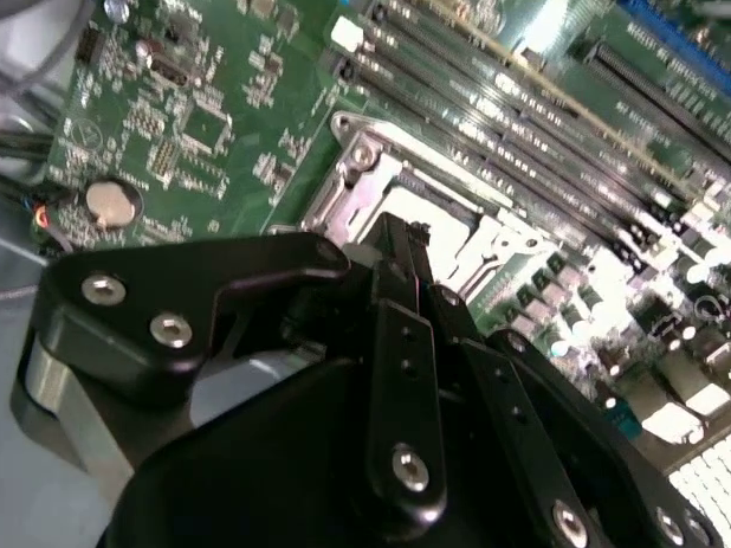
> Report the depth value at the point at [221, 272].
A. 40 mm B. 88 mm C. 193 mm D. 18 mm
B
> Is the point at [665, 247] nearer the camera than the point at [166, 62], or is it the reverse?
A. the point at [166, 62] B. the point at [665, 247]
A
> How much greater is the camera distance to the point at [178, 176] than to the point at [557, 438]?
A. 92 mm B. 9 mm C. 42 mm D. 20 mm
A
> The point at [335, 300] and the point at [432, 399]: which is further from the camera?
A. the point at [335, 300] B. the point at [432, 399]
A
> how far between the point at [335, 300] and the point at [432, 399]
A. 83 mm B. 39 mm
B
